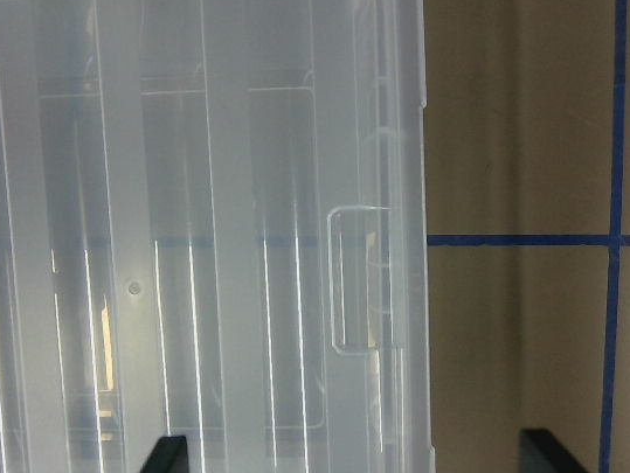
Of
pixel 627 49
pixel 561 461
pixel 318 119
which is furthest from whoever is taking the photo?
pixel 627 49

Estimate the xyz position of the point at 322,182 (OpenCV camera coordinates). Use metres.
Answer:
(0.004, -0.035, 0.352)

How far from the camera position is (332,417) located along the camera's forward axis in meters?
0.361

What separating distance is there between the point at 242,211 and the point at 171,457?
245mm

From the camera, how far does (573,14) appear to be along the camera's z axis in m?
0.471

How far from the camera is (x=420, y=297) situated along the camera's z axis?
318mm

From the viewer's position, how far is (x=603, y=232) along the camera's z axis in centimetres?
48.4

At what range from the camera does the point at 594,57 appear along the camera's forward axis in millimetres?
473

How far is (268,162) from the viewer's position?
1.181ft

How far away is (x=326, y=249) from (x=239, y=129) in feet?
0.322

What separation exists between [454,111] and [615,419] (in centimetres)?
31.9

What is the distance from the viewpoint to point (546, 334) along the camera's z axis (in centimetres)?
49.1

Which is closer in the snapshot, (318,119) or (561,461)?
(561,461)

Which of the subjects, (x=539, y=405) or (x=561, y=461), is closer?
(x=561, y=461)

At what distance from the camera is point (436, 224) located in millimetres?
486

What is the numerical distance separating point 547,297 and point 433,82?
21.7 cm

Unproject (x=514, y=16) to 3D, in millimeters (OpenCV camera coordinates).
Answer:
(171, -188, 471)

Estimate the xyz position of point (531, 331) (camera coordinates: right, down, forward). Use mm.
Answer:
(196, 86, 491)

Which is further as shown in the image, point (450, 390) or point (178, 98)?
point (450, 390)

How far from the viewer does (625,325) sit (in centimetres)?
48.9

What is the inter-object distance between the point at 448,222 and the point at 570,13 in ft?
0.675

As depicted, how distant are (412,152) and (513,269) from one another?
0.228m

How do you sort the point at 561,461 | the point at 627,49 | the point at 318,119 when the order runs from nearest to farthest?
the point at 561,461 < the point at 318,119 < the point at 627,49
